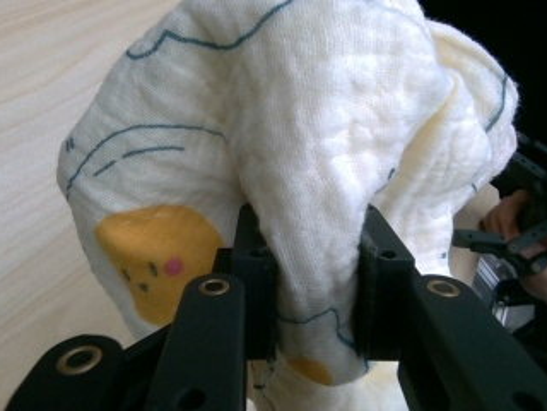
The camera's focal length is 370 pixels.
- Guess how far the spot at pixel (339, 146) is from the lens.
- 81 mm.
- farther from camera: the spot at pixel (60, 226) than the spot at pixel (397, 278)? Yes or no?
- Yes.
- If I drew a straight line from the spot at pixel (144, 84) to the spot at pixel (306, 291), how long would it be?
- 66 mm.
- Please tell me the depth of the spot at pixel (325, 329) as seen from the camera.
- 85 mm.
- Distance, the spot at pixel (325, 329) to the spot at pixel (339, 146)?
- 42 mm.
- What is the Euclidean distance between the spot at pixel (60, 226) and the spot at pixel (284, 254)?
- 174 mm.
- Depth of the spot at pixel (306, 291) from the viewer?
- 83 mm.
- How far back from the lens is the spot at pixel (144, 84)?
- 96 mm.
